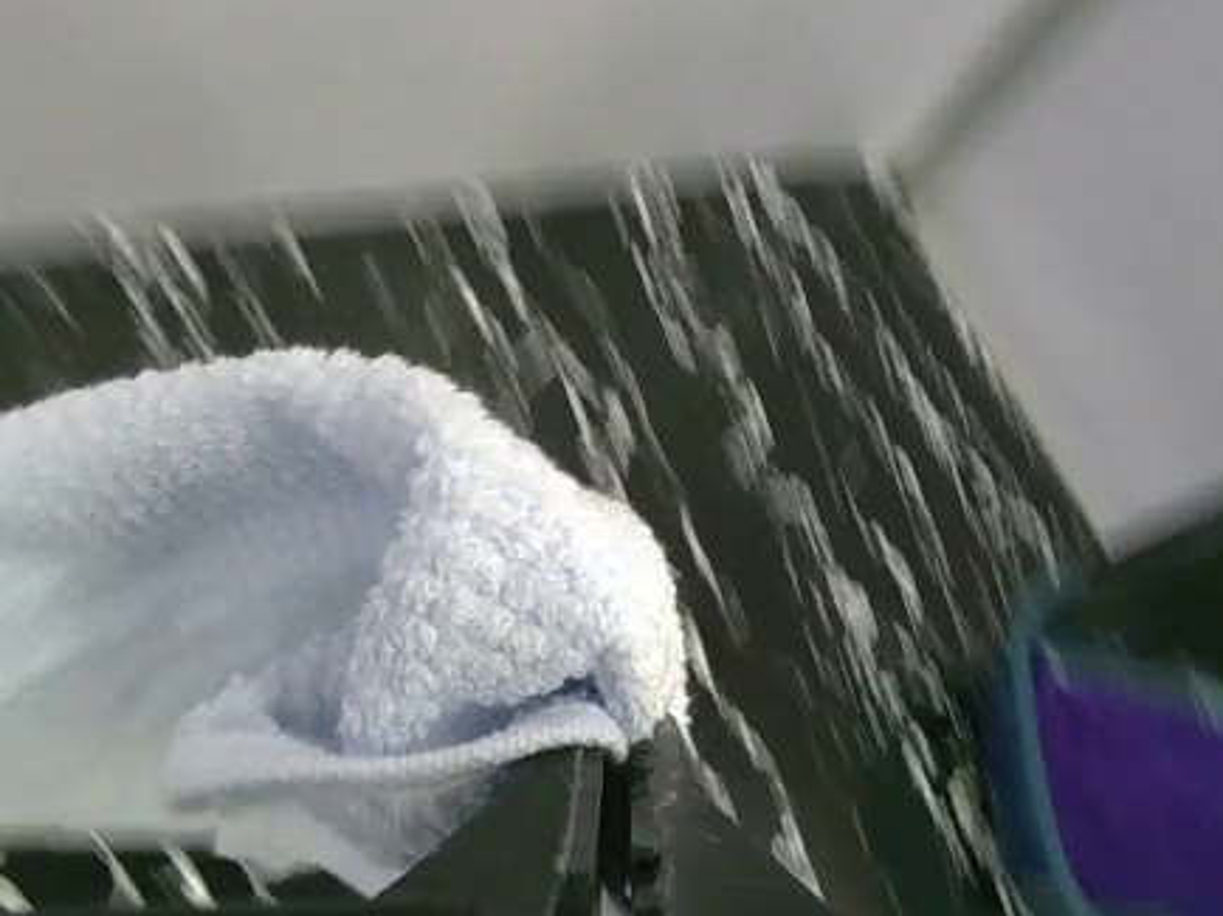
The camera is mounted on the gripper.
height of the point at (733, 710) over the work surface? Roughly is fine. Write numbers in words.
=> Zero centimetres.
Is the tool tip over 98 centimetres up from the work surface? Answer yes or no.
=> No.
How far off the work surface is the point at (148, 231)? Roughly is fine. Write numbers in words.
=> Zero centimetres.
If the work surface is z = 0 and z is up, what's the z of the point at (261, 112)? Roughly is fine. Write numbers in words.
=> Five centimetres.
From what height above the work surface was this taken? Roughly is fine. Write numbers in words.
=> Fifty-three centimetres.
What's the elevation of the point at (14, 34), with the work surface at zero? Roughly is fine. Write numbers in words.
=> Eleven centimetres.
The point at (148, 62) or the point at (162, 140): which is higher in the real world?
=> The point at (148, 62).
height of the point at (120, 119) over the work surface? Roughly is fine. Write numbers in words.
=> Five centimetres.
